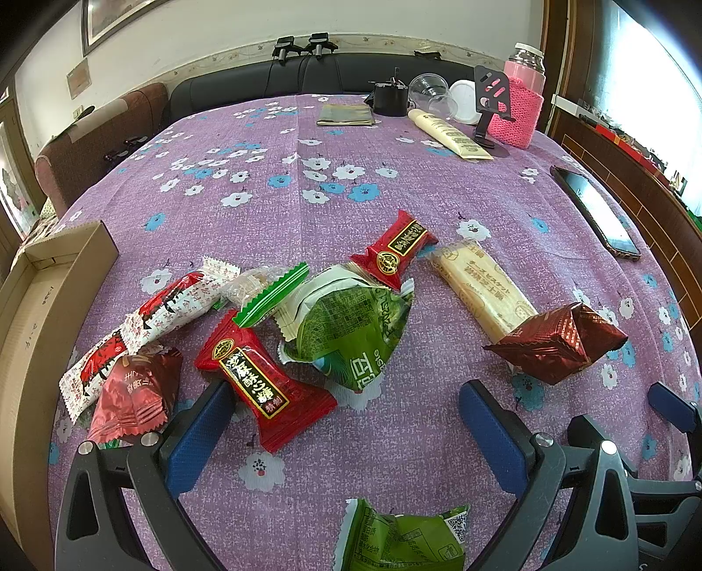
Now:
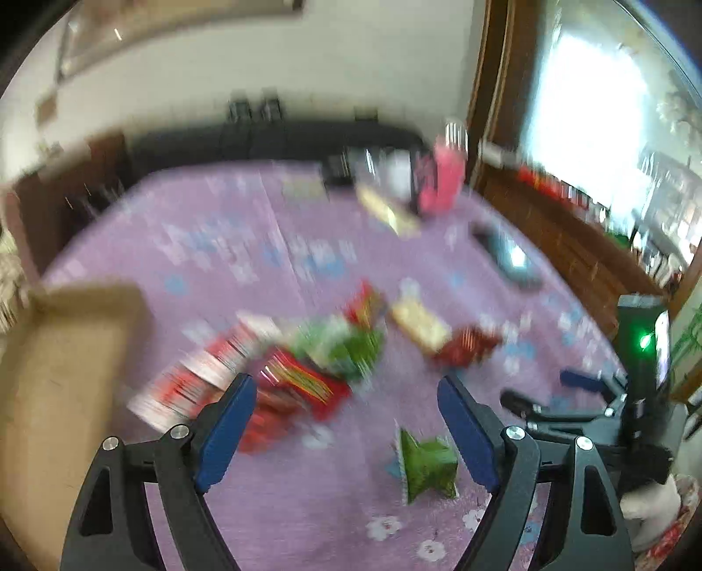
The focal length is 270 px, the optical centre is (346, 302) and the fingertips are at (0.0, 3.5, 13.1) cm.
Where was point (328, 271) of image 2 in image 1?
[353, 200]
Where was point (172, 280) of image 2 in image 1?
[155, 217]
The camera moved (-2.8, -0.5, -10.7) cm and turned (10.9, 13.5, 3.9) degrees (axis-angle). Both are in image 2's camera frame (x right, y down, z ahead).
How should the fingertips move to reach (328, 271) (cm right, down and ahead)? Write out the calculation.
Match in image 1: (353, 200)
Lens distortion: small
With the camera's turn undone = (353, 200) rotated by (-10.9, -13.5, -3.9) degrees = (285, 256)
Shift in x = 285 − 328 = -43 px
Pixels from centre = 285 − 346 = -61 px
Depth = (focal length × move right − pixels from centre × move ahead) / shift = (270 × (-2.8) − (-61) × (-10.7)) / (-43) = (-756 − 652.7) / (-43) = -1408.7 / (-43) = 32.8 cm
Right of the camera = (x − centre x) × depth / focal length = (328 − 346) × 32.8 / 270 = -2.2 cm
Down from the camera = (y − centre y) × depth / focal length = (271 − 302) × 32.8 / 270 = -3.8 cm
Offset = (right, down, depth) − fingertips = (-2.2, -3.8, 32.8) − (0.0, 3.5, 13.1) = (-2.2, -7.3, 19.7) cm
Between the fingers? no
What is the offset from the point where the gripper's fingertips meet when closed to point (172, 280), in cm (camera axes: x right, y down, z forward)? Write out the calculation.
Match in image 1: (155, 217)
Lens distortion: too large to triangulate
Depth by eye ≈ 27.5 cm
Right of the camera ≈ -21.0 cm
Down from the camera ≈ -2.8 cm
Offset = (right, down, depth) − fingertips = (-21.0, -2.8, 27.5) − (0.0, 3.5, 13.1) = (-21.0, -6.3, 14.4) cm
Between the fingers? no
